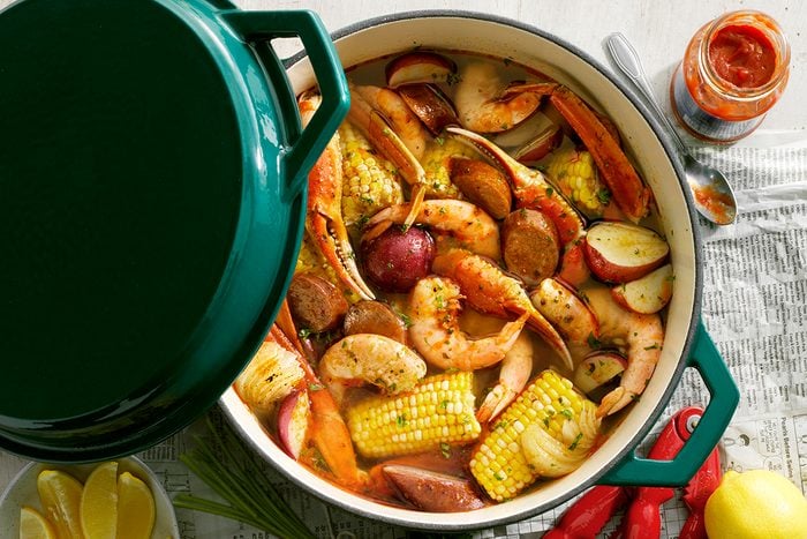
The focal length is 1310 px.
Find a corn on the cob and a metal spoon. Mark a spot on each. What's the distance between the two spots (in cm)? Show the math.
Corn on the cob: pixel (416, 418), depth ~ 75.4 cm
Metal spoon: pixel (695, 171), depth ~ 80.5 cm
Gap across the image ~ 22.6 cm
Depth gap = 80.5 - 75.4 = 5.1 cm
Distance = sqrt(gap across the image**2 + depth gap**2) = sqrt(22.6**2 + 5.1**2) = 23.2 cm
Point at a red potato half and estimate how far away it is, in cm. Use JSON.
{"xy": [623, 251], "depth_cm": 76.2}
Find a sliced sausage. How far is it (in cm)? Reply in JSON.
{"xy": [434, 489], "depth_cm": 75.0}
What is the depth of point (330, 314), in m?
0.758
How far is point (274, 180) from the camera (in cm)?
61.0
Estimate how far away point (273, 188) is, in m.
0.610
